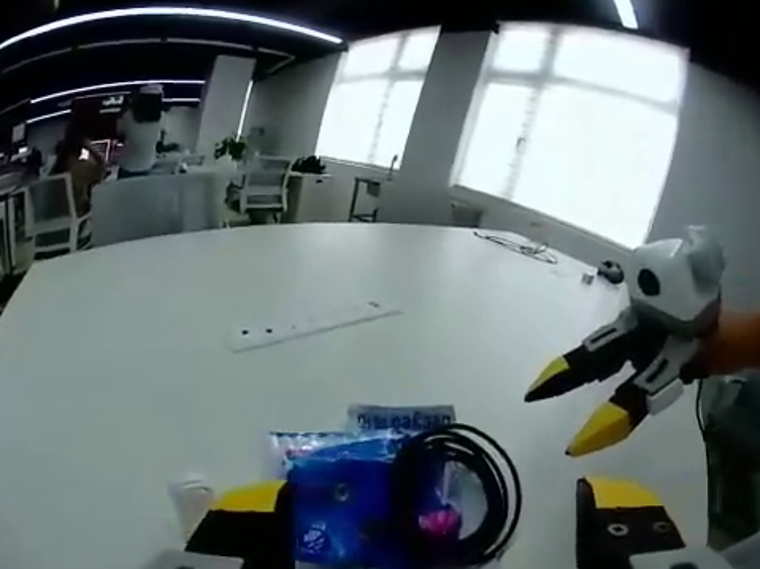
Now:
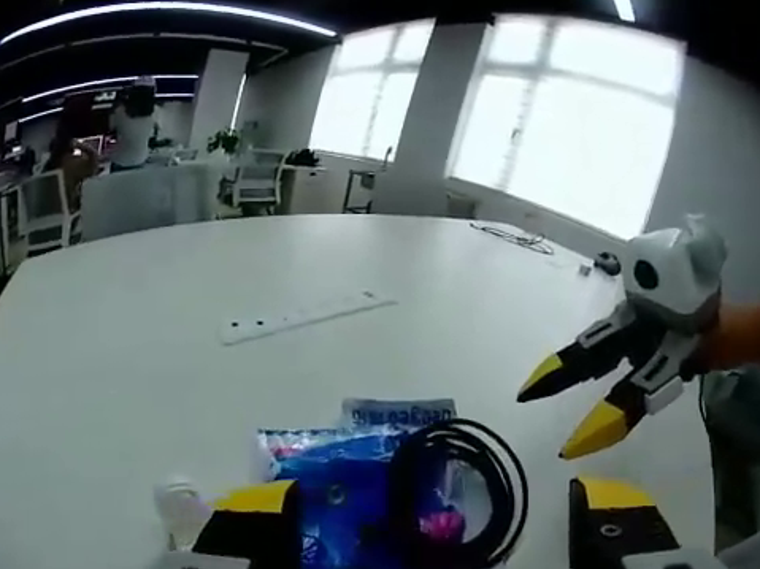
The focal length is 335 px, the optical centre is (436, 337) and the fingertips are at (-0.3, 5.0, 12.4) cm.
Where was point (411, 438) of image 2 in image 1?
[412, 441]
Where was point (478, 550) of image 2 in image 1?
[473, 546]
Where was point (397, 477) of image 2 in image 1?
[398, 477]
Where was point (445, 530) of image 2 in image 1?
[442, 526]
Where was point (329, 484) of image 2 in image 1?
[335, 482]
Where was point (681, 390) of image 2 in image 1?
[681, 392]
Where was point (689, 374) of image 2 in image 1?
[689, 378]
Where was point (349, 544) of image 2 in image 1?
[354, 537]
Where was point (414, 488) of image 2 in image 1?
[414, 487]
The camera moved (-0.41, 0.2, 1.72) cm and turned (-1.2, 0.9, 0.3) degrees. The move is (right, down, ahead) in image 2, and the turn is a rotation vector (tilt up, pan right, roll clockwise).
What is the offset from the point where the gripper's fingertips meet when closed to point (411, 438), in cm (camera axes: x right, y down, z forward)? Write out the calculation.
Match in image 1: (412, 441)
Lens distortion: small
Corrected for the turn = (412, 441) rotated by (1.2, -0.9, -0.3) degrees = (407, 434)
Disparity in x = 407 - 411 = -4 px, too small to triangulate
Depth by eye: about 21.1 cm
Right of the camera: about -1.6 cm
Down from the camera: about 6.6 cm
From the fingertips = (right, down, depth) - fingertips = (-1.6, 6.6, 21.1) - (-0.3, 5.0, 12.4) = (-1.3, 1.6, 8.7) cm
Would closing now pinch that exact spot? no
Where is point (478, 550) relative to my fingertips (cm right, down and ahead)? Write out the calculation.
Match in image 1: (473, 546)
Lens distortion: large, but it mostly cancels out here
Corrected for the turn = (473, 546) rotated by (1.2, -0.9, -0.3) degrees = (468, 536)
Disparity in y = 536 - 550 = -14 px
Pixels from centre = 536 - 337 = 199 px
Depth = (focal length * move down - pixels from centre * move ahead) / disparity = (335 * 0.2 - 199 * 1.72) / (-14) = (67 - 342.28) / (-14) = -275.28 / (-14) = 19.7 cm
Right of the camera: about 2.9 cm
Down from the camera: about 14.8 cm
From the fingertips = (right, down, depth) - fingertips = (2.9, 14.8, 19.7) - (-0.3, 5.0, 12.4) = (3.2, 9.8, 7.3) cm
Would closing now pinch that exact spot? no
